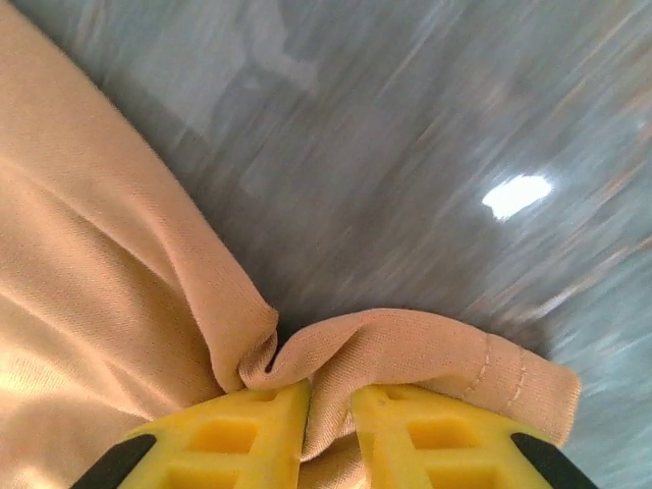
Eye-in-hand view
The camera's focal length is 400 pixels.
- Could you estimate how far the orange cloth at (336, 388) is from the camera?
- approx. 0.076 m
- Give me the range from the camera to the spot at (285, 98).
- approx. 0.061 m
- Kindly provide the distance between the orange cloth at (336, 388) and the spot at (18, 202).
- approx. 0.067 m
- Along the viewing direction, how far away is the spot at (609, 356)?
- approx. 0.078 m
- So how far away from us is the spot at (627, 235) in this picture?
- approx. 0.066 m
- What's the distance to the spot at (571, 402) from the camera position?
- approx. 0.074 m
